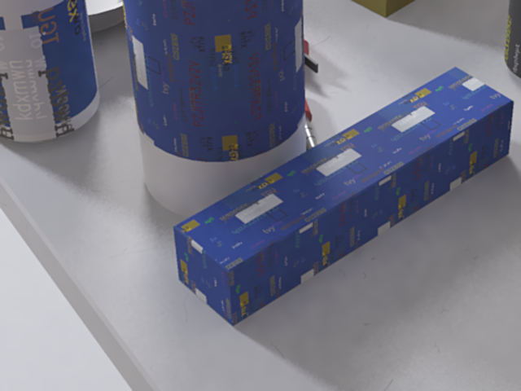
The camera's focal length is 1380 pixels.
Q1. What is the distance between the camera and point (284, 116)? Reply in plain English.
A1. Estimated at 68.6 cm.

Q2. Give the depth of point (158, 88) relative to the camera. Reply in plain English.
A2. 66.7 cm.

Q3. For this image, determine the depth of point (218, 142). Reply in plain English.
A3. That's 67.7 cm.

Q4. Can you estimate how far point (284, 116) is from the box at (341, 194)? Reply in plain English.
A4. Straight line: 5.0 cm.

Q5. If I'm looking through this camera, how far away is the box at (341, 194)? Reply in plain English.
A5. I'd say 66.8 cm.

